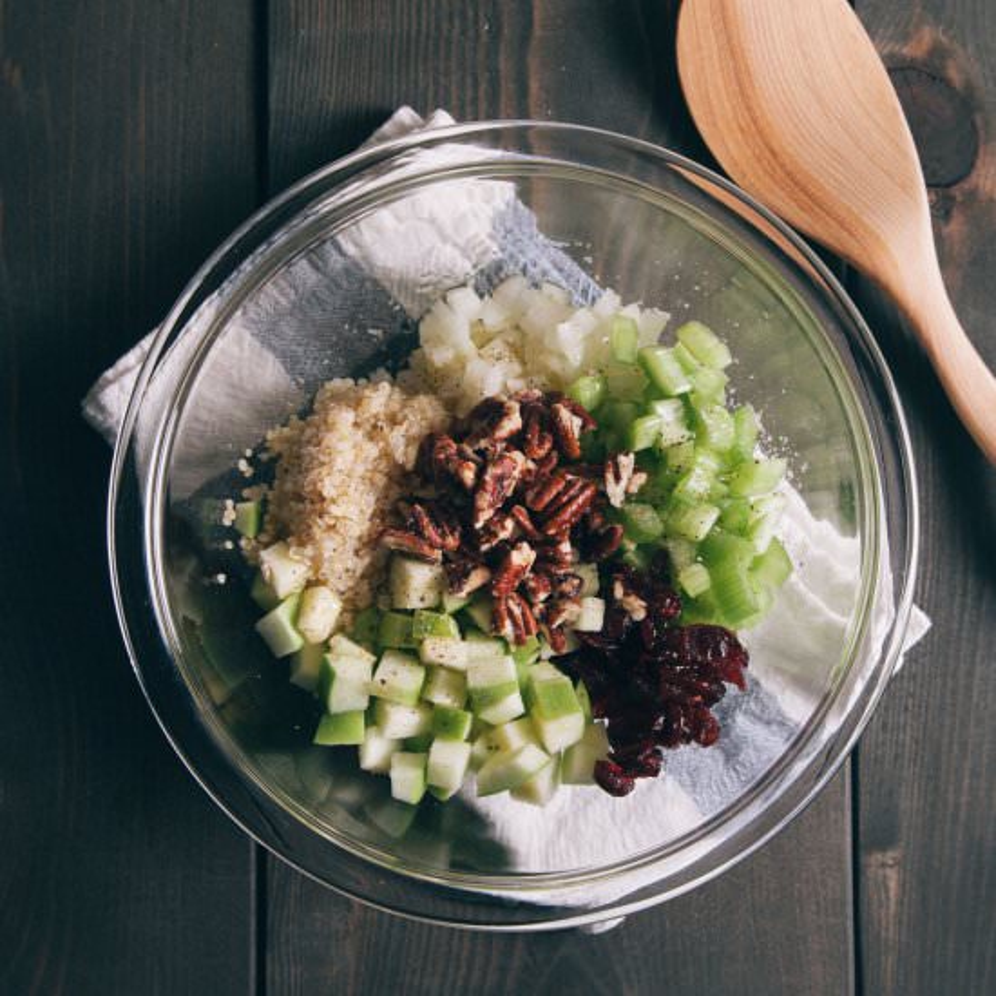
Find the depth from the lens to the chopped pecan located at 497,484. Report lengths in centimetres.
46.8 cm

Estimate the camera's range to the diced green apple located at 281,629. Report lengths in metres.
0.471 m

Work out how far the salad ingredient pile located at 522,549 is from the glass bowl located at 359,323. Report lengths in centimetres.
9.0 cm

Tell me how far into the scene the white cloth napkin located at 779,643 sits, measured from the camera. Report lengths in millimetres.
507 mm

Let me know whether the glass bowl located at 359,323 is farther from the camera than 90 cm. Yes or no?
no

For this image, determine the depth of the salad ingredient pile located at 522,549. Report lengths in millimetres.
473 mm

